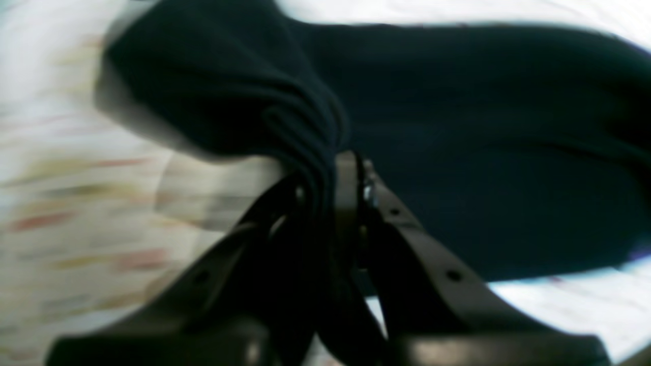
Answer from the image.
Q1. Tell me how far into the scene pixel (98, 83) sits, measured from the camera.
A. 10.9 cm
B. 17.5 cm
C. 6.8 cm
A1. B.

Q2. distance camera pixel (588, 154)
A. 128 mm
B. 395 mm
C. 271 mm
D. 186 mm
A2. D.

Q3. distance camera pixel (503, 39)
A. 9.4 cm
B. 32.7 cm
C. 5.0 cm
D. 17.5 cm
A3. D.

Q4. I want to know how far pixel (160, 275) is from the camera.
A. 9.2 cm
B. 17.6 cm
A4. B.

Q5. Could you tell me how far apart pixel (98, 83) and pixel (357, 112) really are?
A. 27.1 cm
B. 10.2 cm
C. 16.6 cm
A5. C.

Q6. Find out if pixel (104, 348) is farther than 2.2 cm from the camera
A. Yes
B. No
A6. A.

